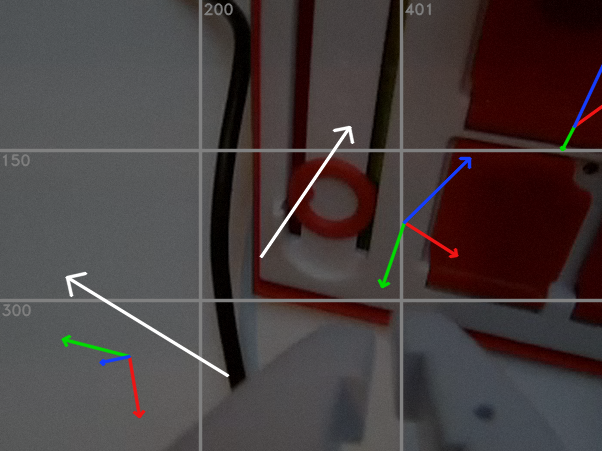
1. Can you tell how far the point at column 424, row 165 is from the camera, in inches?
4.7
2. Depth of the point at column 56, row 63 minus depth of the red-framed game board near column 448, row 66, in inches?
3.1
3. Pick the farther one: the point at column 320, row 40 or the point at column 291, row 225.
point at column 291, row 225
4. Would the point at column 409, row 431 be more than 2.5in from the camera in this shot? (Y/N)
Y.
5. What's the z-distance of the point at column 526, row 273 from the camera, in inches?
4.9
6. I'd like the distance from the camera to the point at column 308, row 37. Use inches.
4.5
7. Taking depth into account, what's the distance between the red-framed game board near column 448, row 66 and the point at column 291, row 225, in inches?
2.1
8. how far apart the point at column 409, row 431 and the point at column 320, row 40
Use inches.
3.7
